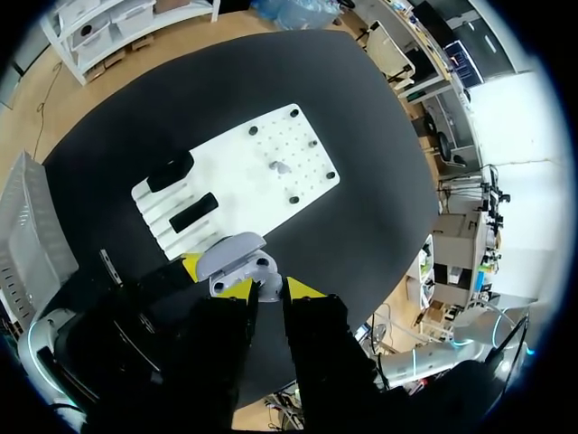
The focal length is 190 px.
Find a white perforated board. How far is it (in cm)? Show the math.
Location: (231, 167)
Edge pixels: (210, 140), (262, 235)
Size in the image = √((262 - 210)² + (235 - 140)²) = 108 px
True size ≈ 15.4 cm
Depth = focal length × true size / size in the image = 190 × 15.4 / 108 = 27.1 cm
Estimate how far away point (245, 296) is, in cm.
8.2
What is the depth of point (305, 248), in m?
0.303
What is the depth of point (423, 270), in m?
1.278
